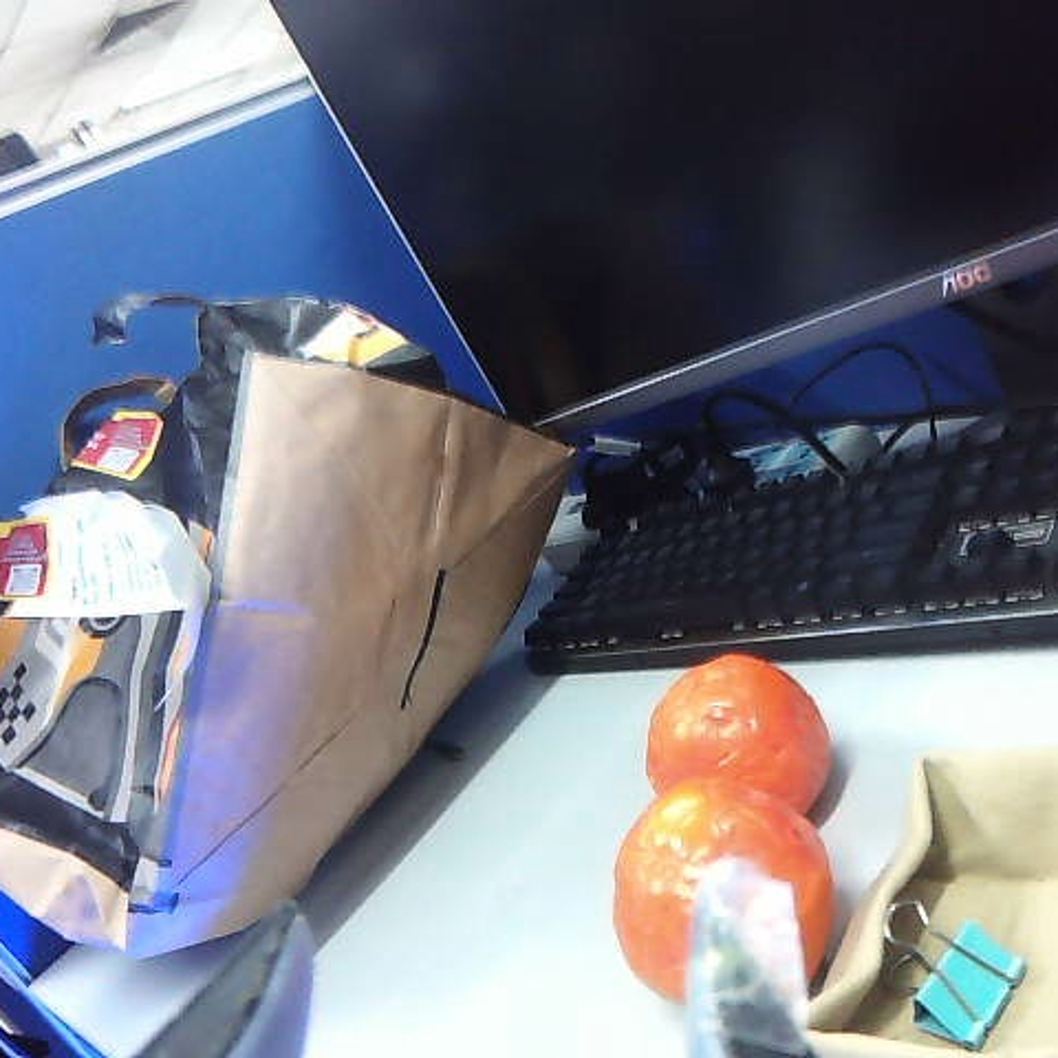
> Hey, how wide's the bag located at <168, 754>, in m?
Edge to edge, the bag located at <168, 754> spans 0.266m.
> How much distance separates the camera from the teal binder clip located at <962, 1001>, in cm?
The teal binder clip located at <962, 1001> sits 29.4cm from the camera.
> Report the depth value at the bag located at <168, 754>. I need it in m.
From the lens, the bag located at <168, 754> is about 0.462m away.
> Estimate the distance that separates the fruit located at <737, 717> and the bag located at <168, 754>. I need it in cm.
The segment joining the fruit located at <737, 717> and the bag located at <168, 754> has a length of 26.2cm.
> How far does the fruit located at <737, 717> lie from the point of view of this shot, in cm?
The estimated depth of the fruit located at <737, 717> from the camera is 39.5cm.
